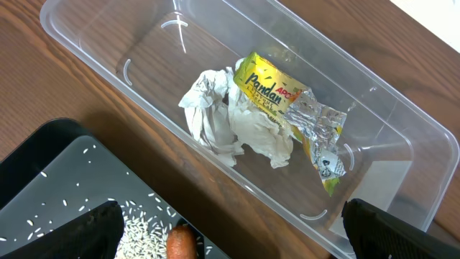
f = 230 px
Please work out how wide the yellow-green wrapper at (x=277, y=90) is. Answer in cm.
I'd put it at 6 cm.
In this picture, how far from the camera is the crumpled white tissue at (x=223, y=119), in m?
The crumpled white tissue at (x=223, y=119) sits about 0.24 m away.
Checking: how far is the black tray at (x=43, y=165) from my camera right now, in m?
Roughly 0.23 m.
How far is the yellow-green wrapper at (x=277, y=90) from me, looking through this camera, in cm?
I'd estimate 24 cm.
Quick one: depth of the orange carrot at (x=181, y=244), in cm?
Estimated at 21 cm.
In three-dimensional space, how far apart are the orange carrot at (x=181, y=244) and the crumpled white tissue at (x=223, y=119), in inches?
Looks like 5 in.
